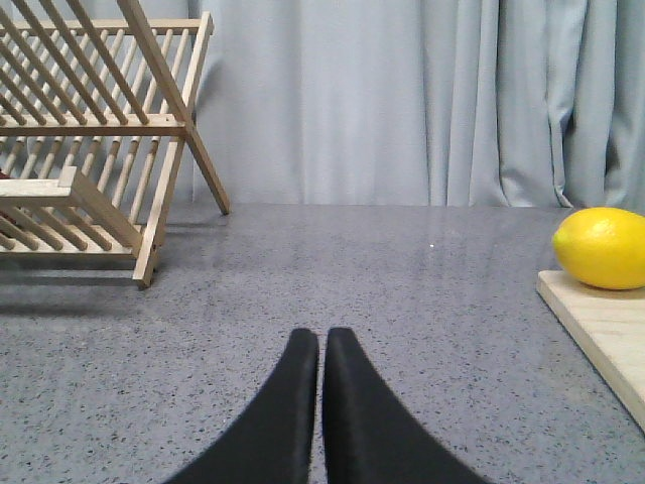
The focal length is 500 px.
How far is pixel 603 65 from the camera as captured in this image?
67.4 cm

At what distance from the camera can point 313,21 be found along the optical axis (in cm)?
74.6

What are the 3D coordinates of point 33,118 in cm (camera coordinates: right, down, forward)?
(-31.9, -11.4, 55.4)

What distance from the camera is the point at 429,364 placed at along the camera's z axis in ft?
1.092

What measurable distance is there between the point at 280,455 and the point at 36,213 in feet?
1.266

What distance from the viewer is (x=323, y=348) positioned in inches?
13.74

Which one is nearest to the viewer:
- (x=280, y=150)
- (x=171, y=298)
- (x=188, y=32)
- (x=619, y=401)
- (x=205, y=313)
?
(x=619, y=401)

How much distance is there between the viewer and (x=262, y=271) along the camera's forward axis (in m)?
0.500

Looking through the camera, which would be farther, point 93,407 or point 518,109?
point 518,109

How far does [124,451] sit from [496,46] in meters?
0.657

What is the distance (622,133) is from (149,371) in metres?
0.699

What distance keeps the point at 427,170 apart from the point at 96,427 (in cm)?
59.9

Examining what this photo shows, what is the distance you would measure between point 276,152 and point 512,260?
0.395 metres

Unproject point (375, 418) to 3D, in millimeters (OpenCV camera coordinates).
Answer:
(8, 29, 74)

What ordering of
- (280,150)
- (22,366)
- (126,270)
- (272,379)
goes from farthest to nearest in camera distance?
(280,150)
(126,270)
(22,366)
(272,379)

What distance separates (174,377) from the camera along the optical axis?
32.2 centimetres

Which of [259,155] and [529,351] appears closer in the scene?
[529,351]

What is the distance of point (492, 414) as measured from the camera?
0.281 m

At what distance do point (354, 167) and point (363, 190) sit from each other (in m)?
0.037

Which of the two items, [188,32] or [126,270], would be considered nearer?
[126,270]

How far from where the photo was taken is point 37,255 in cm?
45.6

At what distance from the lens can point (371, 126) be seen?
74.5 cm

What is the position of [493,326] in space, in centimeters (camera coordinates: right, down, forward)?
(13.1, 8.0, 38.3)
